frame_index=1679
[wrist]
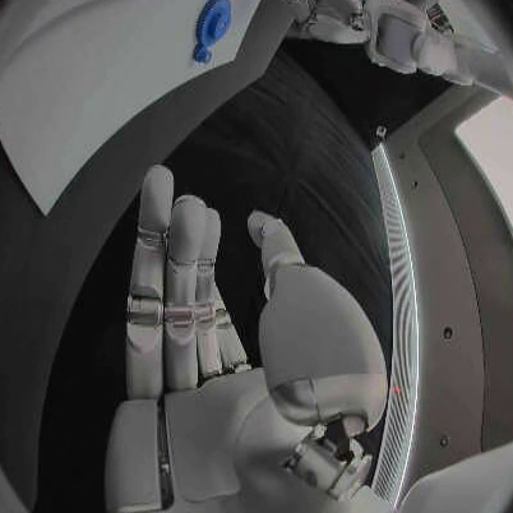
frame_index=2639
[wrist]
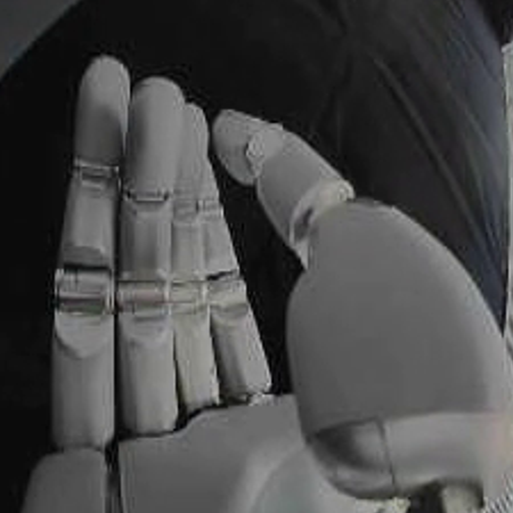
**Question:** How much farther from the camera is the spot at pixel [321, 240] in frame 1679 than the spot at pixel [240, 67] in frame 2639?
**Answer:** 31.7 cm.

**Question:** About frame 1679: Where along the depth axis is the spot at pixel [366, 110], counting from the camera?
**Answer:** 200.4 cm.

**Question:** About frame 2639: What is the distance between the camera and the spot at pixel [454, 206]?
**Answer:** 113.4 cm.

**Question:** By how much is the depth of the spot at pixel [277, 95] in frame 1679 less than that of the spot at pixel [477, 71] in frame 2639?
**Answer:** 32.7 cm.

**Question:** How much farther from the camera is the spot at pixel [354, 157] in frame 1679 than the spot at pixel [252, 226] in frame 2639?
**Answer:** 107.6 cm.

